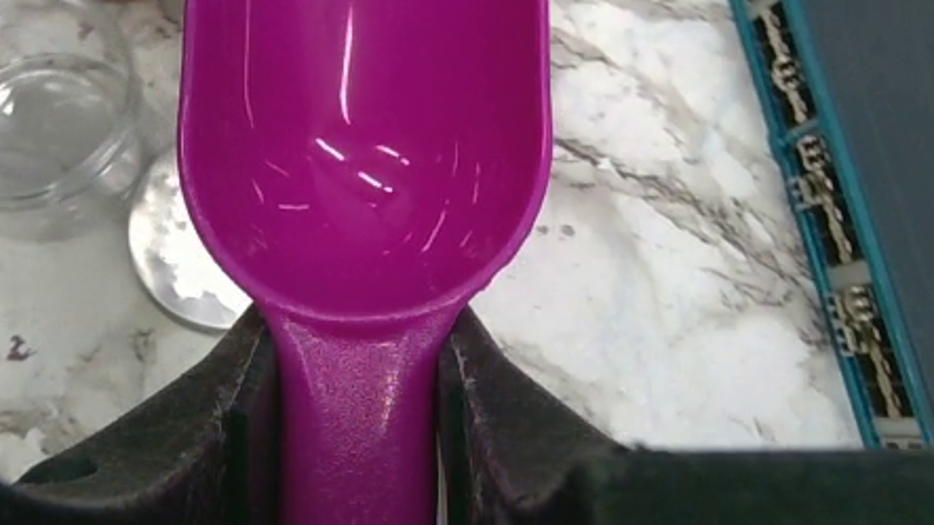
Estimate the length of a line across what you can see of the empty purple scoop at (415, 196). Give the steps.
Physical size ≈ 5.4 cm
Edges: (186, 196), (542, 196)
Apparent size = 542 - 186 = 356 px
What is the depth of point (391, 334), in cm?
11.7
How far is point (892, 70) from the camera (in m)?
0.372
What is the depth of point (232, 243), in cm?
12.4
